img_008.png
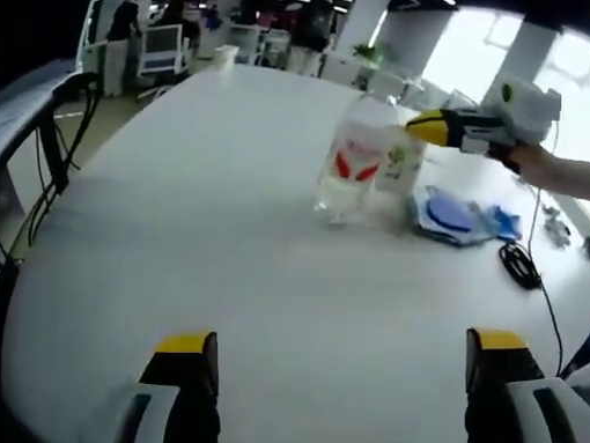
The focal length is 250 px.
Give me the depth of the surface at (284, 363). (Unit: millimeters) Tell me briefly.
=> 164 mm, roughly.
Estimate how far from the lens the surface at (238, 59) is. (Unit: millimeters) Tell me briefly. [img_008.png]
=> Looks like 2303 mm.
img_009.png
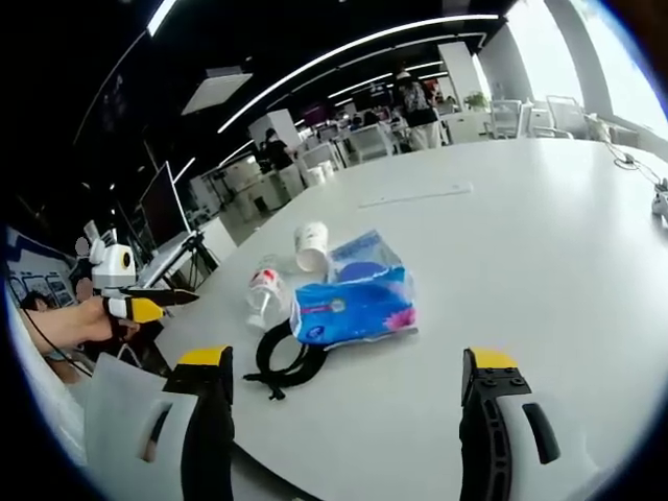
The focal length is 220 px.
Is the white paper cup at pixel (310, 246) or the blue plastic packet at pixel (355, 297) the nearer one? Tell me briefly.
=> I'd say the blue plastic packet.
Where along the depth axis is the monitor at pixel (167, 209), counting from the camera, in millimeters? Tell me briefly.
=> I'd estimate 522 mm.
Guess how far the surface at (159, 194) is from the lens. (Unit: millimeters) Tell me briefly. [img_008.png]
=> 259 mm.
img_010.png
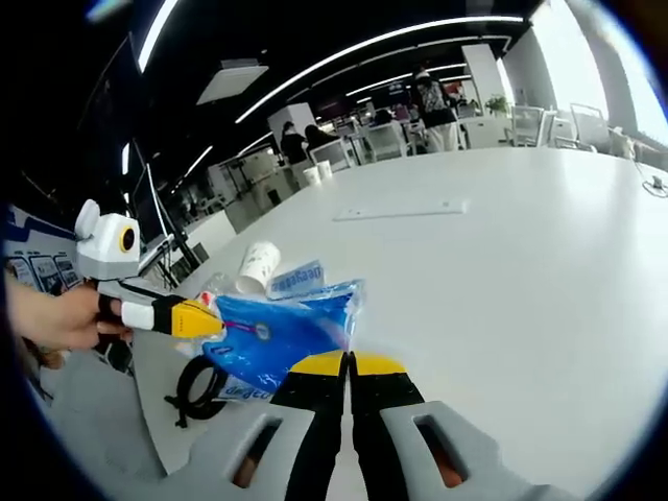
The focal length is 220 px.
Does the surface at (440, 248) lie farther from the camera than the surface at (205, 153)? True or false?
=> False
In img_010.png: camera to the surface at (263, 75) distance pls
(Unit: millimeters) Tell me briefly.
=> Around 2813 mm.
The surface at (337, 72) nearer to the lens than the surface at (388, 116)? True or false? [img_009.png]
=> False
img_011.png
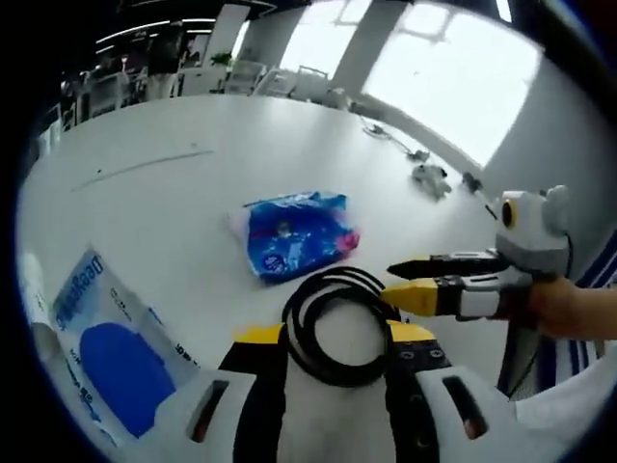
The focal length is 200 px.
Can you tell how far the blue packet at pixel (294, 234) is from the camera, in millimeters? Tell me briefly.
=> Looks like 213 mm.
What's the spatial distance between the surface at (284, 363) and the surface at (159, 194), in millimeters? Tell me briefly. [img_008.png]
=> Best guess: 226 mm.
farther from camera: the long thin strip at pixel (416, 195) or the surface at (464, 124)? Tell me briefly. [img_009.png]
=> The surface at (464, 124) lies farther out.
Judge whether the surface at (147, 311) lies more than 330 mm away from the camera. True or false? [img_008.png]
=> False
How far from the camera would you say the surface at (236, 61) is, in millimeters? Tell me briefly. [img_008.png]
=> 2318 mm or so.
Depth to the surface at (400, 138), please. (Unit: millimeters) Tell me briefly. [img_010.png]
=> Roughly 2515 mm from the viewpoint.
